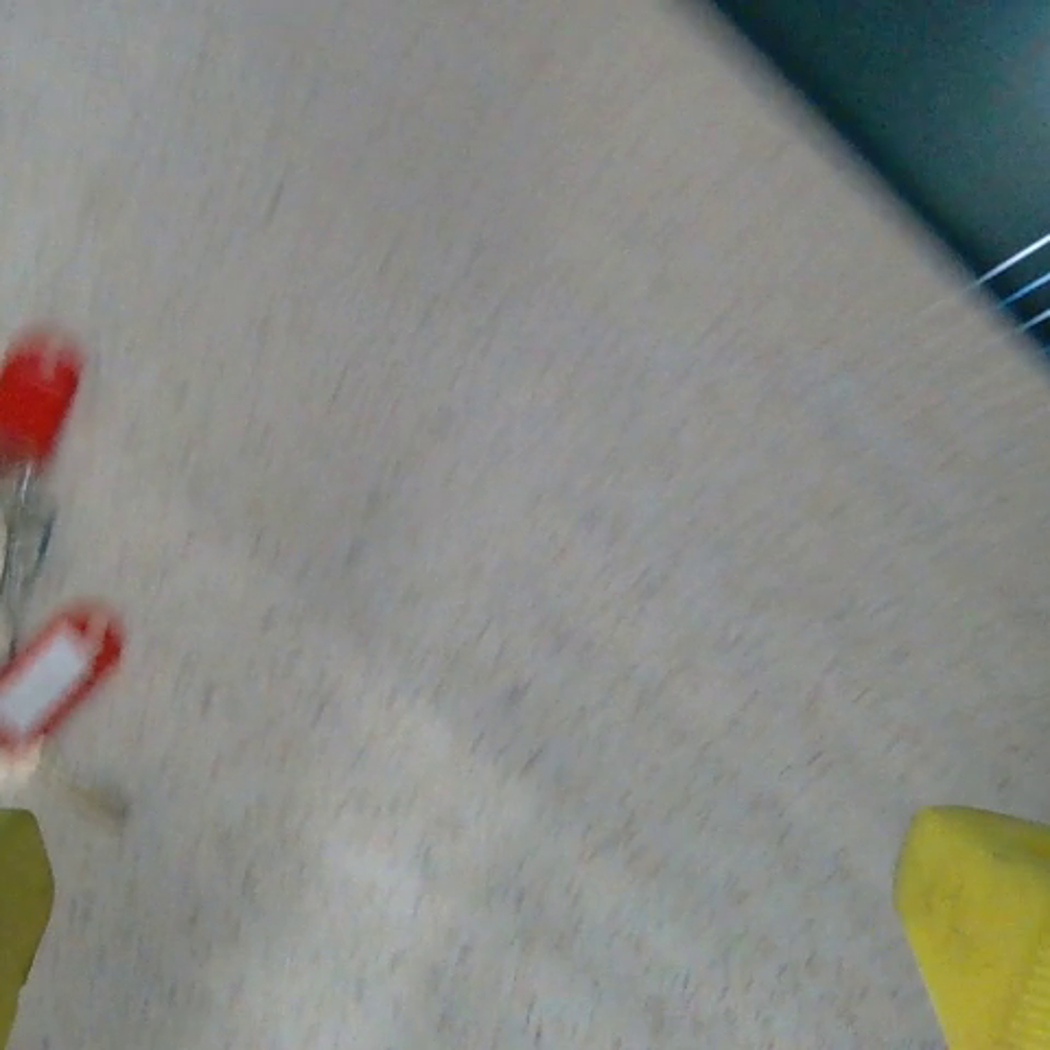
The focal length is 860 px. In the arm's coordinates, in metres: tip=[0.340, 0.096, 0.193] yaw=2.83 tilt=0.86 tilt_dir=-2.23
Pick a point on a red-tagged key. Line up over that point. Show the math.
Red-tagged key: pixel (64, 666)
Where the gripper would land: (244, 838)
Offset right in the image ≈ -0.055 m
Offset up in the image ≈ 0.048 m
Image right, in the arm's axes = (cos(yaw), sin(yaw)) = (cos(2.83), sin(2.83)) = (-0.952, 0.307)
Image up, in the arm's axes = (-sin(yaw), cos(yaw)) = (-0.307, -0.952)
Move = offset right × image right + offset up × image up = -0.055 × (-0.952, 0.307) + 0.048 × (-0.307, -0.952) = (0.038, -0.063) m
Goal = tip + move = (0.340, 0.096) + (0.038, -0.063) = (0.378, 0.033) m
Length of the move = √(0.038² + (-0.063)²) = 0.074 m
Already lined up (within 0.02 m)? 0.074 ≥ 0.02, so no
